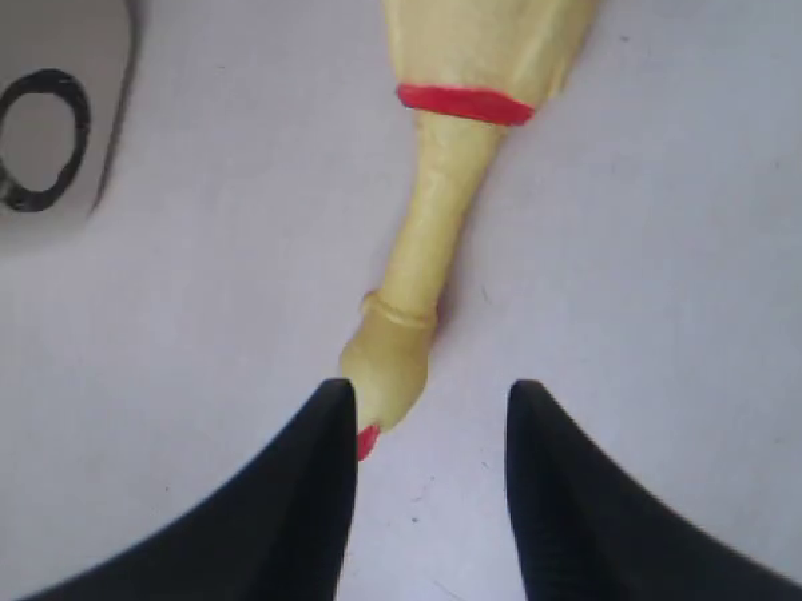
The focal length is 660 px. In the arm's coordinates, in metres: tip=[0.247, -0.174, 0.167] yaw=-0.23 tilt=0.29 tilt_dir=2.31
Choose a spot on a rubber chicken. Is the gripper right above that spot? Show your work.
Rubber chicken: at (485, 32)
Spot straight below the gripper: (527, 247)
Offset right in the picture ≈ -0.011 m
Offset up in the picture ≈ 0.084 m
Picture right, in the arm's axes = (cos(yaw), sin(yaw)) = (cos(-0.23), sin(-0.23)) = (0.974, -0.228)
Picture up, in the arm's axes = (-sin(yaw), cos(yaw)) = (0.228, 0.974)
Move = offset right * picture right + offset up * picture up = -0.011 * (0.974, -0.228) + 0.084 * (0.228, 0.974) = (0.008, 0.084) m
Target = tip + move = (0.247, -0.174) + (0.008, 0.084) = (0.255, -0.090) m
Distance to move = sqrt(0.008^2 + 0.084^2) = 0.084 m
Lined up (within 0.02 m)? 0.084 >= 0.02, so no
